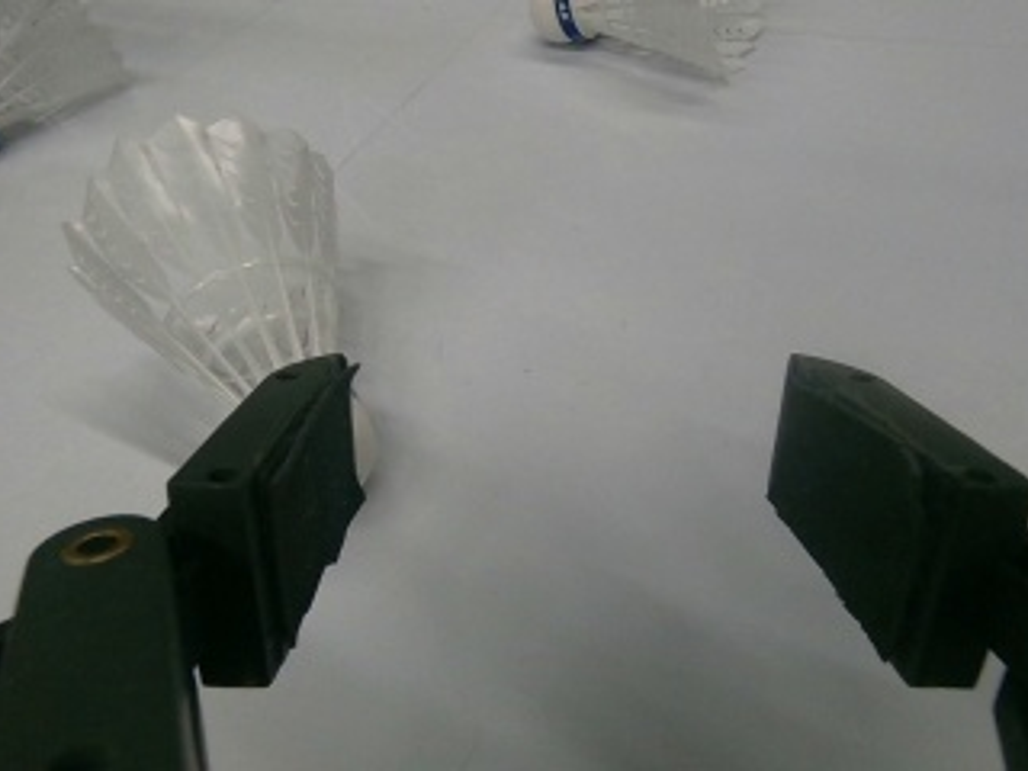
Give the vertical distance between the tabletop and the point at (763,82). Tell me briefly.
It's 0.0 cm up.

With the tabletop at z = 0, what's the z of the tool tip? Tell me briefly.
I'd estimate 3.2 cm.

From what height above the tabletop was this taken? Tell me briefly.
The camera is at 12.3 cm.

